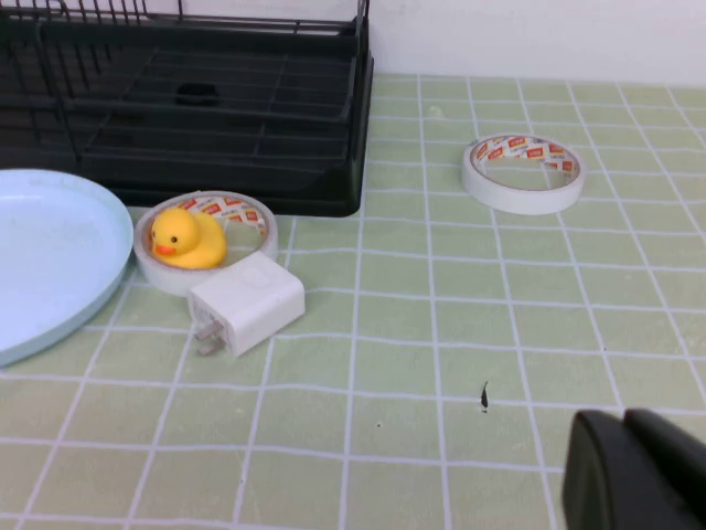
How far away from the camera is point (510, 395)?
364mm

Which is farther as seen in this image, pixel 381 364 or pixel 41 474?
pixel 381 364

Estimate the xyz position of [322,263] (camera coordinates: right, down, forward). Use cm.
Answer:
(-1.8, -1.2, 44.5)

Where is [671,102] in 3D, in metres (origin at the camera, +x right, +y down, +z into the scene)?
(0.305, -0.170, 0.641)

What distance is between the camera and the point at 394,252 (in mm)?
456

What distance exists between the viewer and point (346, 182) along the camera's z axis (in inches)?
18.72

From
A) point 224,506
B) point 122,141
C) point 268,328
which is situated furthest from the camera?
point 122,141

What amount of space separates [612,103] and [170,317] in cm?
46.5

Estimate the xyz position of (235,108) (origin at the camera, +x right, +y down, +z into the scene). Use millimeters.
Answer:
(-99, -149, 581)

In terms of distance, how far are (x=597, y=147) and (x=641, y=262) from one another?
0.154 metres

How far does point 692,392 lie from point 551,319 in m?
0.085

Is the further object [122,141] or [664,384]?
[122,141]

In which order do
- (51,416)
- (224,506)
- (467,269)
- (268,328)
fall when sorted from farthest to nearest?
1. (467,269)
2. (268,328)
3. (51,416)
4. (224,506)

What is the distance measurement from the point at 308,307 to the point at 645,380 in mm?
198

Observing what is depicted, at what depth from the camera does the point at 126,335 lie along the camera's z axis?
390 millimetres

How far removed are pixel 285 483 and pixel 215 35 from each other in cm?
26.1

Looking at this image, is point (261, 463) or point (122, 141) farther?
point (122, 141)

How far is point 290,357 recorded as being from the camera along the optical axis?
381 millimetres

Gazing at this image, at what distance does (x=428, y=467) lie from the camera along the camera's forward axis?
32.9 cm

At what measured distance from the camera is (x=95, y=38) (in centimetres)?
41.1

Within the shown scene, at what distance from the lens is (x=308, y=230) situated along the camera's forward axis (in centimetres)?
47.1

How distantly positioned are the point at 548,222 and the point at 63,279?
0.332 m

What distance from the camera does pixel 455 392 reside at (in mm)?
365
